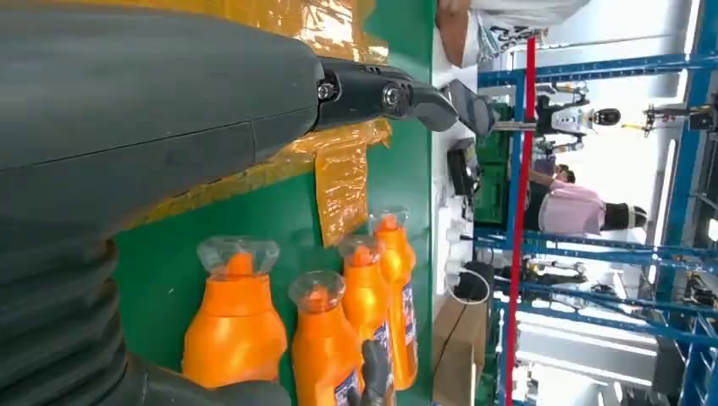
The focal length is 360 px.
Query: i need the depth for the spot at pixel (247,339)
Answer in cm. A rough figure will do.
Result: 28 cm
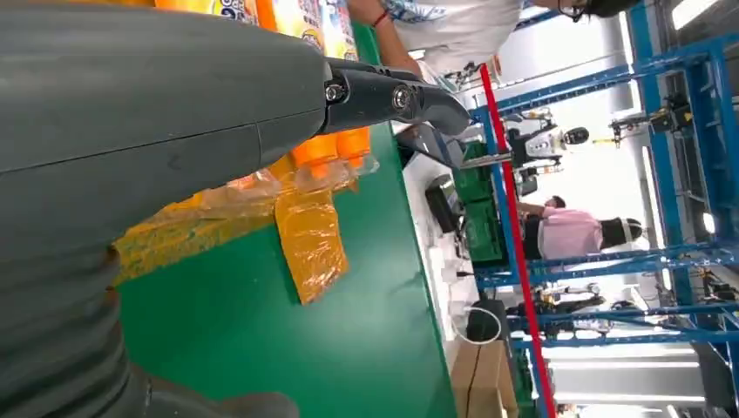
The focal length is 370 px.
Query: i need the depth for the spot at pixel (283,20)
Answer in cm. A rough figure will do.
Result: 38 cm
